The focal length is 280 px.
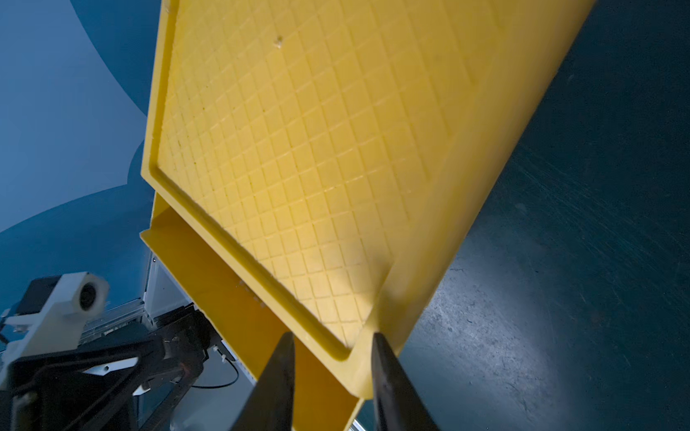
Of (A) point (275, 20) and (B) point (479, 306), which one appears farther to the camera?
(B) point (479, 306)

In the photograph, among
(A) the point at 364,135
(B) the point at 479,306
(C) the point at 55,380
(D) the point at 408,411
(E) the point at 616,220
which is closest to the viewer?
(D) the point at 408,411

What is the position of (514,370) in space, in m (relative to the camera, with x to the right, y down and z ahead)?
(0.164, 0.140, 0.294)

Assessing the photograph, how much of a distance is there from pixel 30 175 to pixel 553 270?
761 mm

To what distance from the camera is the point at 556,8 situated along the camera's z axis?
6.4 cm

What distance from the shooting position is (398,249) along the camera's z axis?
0.097 metres

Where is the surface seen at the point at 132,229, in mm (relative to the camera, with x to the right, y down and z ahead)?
(-517, 32, 641)

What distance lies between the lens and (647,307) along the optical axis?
0.790 feet

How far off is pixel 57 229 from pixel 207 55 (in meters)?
0.643

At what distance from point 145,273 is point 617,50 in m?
0.950

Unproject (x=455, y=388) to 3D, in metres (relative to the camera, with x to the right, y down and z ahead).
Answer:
(0.119, 0.175, 0.325)

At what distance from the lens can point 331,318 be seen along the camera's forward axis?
4.55 inches

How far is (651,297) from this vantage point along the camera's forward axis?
23.8cm

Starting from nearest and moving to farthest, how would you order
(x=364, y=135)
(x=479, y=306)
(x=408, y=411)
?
1. (x=408, y=411)
2. (x=364, y=135)
3. (x=479, y=306)

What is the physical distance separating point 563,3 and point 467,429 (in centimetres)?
37.8

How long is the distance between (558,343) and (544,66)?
0.286 m

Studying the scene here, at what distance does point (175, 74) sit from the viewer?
0.491ft

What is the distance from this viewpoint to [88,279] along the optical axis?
8.12 inches

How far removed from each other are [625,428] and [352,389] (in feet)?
0.964

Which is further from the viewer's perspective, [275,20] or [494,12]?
[275,20]

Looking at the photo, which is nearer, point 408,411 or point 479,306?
point 408,411

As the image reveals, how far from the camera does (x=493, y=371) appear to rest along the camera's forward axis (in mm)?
304

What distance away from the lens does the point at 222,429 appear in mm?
575
